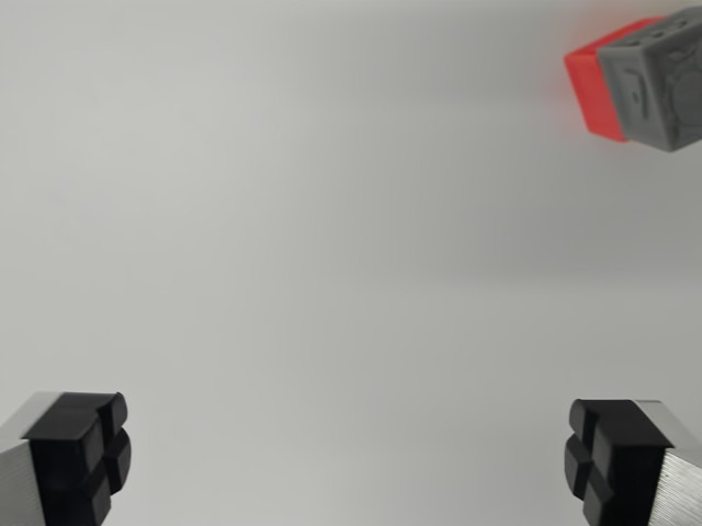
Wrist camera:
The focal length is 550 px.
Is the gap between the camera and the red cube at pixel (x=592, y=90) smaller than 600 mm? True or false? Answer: True.
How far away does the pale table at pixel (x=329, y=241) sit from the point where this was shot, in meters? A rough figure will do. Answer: 0.41 m.
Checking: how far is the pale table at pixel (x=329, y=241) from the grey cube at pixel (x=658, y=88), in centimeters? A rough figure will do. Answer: 23 cm.
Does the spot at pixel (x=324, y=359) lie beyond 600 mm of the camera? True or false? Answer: False.
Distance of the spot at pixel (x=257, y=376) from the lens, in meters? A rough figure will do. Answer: 0.45 m.
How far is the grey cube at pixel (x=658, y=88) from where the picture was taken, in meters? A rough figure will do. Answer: 0.27 m.
